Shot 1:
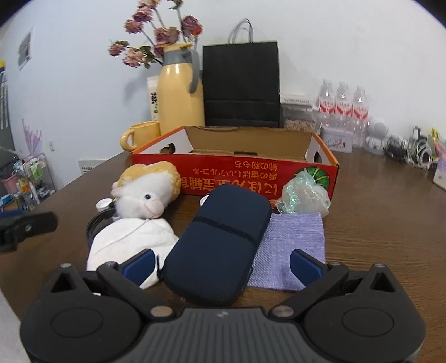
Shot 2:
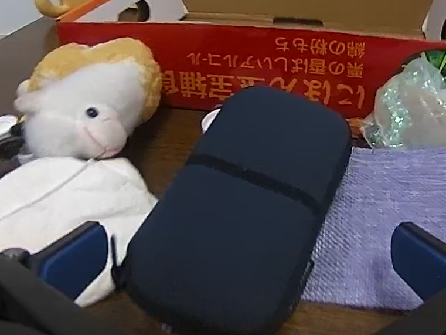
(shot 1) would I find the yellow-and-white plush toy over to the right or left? Left
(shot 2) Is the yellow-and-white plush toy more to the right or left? Left
